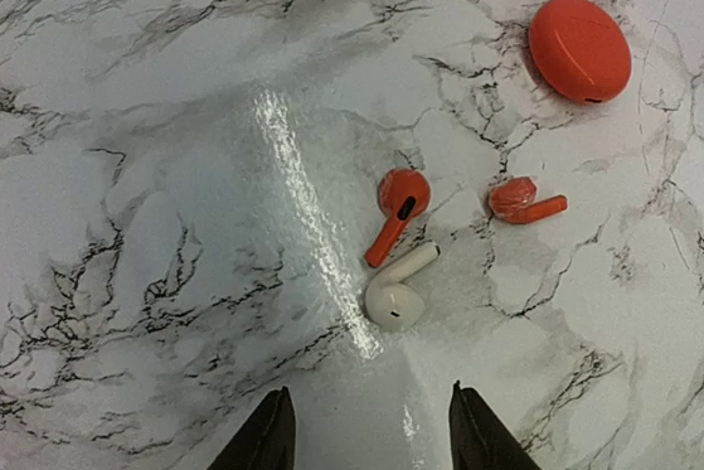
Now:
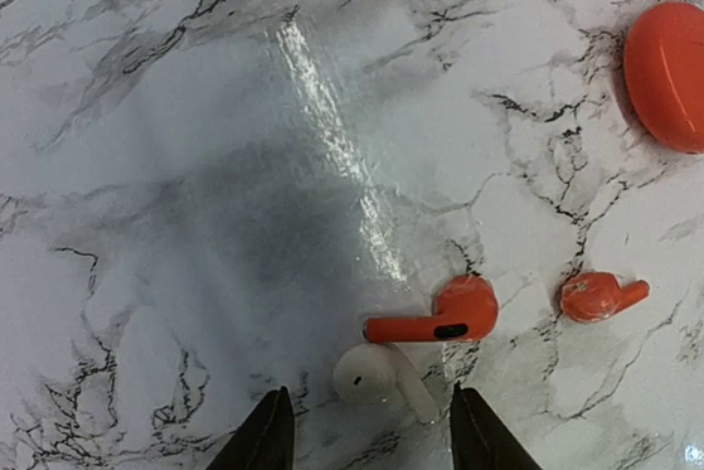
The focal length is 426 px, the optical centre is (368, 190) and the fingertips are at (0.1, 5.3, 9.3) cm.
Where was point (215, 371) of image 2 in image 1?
[208, 245]
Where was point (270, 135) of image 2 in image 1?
[269, 75]
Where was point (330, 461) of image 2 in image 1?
[298, 337]
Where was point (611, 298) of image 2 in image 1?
[531, 199]
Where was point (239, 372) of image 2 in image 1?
[228, 246]
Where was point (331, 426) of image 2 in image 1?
[301, 300]
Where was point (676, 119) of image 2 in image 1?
[574, 76]
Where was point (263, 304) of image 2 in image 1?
[255, 190]
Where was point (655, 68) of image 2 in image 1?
[551, 42]
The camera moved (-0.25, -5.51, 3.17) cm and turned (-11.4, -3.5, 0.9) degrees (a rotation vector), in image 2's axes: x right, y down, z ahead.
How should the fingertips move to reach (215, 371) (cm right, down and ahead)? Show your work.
Same point in image 1: (208, 245)
Lens distortion: too large to triangulate
Depth by eye ~ 10.0 cm
Right of the camera ~ -4.0 cm
Down from the camera ~ 4.7 cm
From the fingertips = (right, down, depth) - fingertips = (-4.0, 4.7, 10.0) - (0.1, 5.3, 9.3) = (-4.1, -0.6, 0.7) cm
Would the fingertips close on that exact spot? maybe
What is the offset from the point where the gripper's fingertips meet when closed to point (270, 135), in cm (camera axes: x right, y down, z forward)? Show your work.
Same point in image 1: (269, 75)
Lens distortion: small
Corrected for the turn = (269, 75) rotated by (11.4, 3.5, -0.9) degrees = (287, -19)
Shift in y = -19 - 135 = -154 px
Pixels from centre = -19 - 190 = -209 px
Depth = (focal length * move down - pixels from centre * move ahead) / shift = (426 * (-5.51) - (-209) * 3.17) / (-154) = (-2347.26 - (-662.53)) / (-154) = -1684.73 / (-154) = 10.9 cm
Right of the camera = (x - centre x) * depth / focal length = (270 - 368) * 10.9 / 426 = -2.5 cm
Down from the camera = (y - centre y) * depth / focal length = (135 - 190) * 10.9 / 426 = -1.4 cm
From the fingertips = (right, down, depth) - fingertips = (-2.5, -1.4, 10.9) - (0.1, 5.3, 9.3) = (-2.6, -6.7, 1.6) cm
Would the fingertips close on that exact spot? no
